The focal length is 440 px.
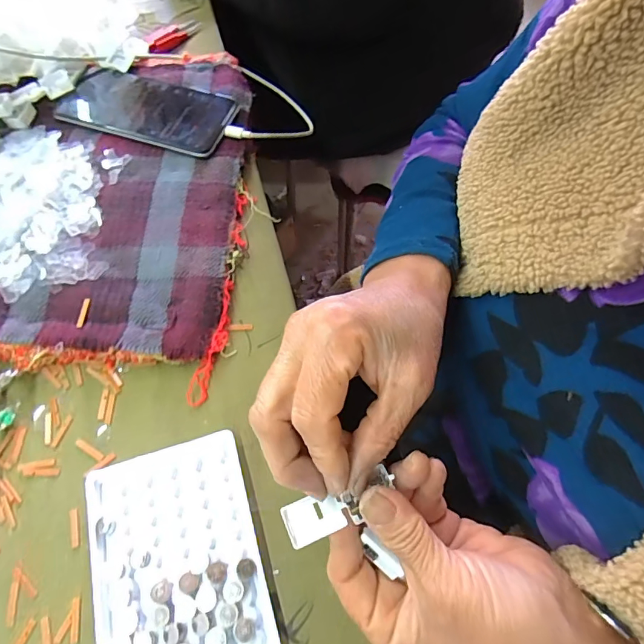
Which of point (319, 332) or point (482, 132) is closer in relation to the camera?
point (319, 332)

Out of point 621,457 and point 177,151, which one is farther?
point 177,151

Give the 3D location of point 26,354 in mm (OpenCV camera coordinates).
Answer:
(-208, 23, 312)

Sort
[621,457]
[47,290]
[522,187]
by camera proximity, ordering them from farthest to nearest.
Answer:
[47,290]
[522,187]
[621,457]

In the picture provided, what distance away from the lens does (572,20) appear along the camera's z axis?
0.197m

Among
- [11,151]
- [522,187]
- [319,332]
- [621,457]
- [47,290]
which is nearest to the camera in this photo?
[319,332]

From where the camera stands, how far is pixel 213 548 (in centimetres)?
26.3

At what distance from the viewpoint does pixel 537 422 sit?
9.71 inches

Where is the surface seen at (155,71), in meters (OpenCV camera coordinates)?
(-0.170, -0.255, 0.451)

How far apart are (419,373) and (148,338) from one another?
19.9 centimetres

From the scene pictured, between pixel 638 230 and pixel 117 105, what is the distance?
0.432m

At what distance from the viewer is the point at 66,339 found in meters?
0.315

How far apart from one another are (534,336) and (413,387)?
0.087 meters

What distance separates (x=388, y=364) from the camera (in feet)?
0.676

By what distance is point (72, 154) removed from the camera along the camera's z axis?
394 mm

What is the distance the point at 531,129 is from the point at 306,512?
0.230 meters

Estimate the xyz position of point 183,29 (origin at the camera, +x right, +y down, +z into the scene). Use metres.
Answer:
(-0.158, -0.333, 0.507)

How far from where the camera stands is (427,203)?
29.9 centimetres

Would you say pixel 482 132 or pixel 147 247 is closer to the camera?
pixel 482 132

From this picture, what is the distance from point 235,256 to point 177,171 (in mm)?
101

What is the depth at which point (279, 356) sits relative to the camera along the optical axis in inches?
8.08

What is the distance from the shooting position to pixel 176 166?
39.0 cm

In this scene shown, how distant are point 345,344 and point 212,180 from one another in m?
0.257
